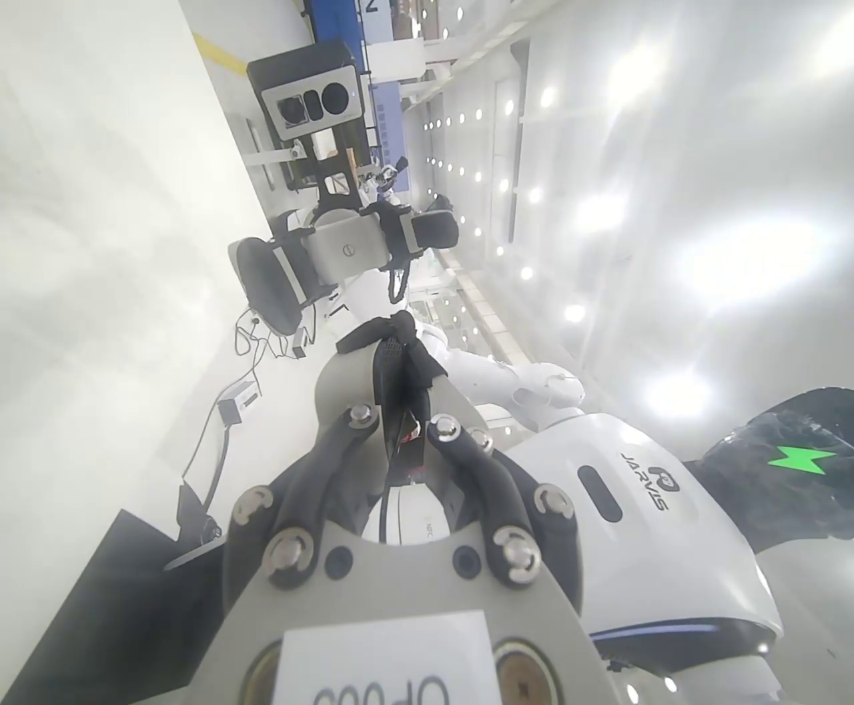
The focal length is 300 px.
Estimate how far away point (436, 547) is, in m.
0.063
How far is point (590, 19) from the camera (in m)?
3.642
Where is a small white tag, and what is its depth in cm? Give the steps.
Pixel: (437, 659)
Edges: (280, 657), (492, 657)
Size in pixels = 492 − 280 = 212 px
Real size ≈ 3.3 cm
Depth = focal length × real size ÷ size in pixels = 300 × 3.3 ÷ 212 = 4.7 cm
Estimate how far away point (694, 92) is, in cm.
284.2
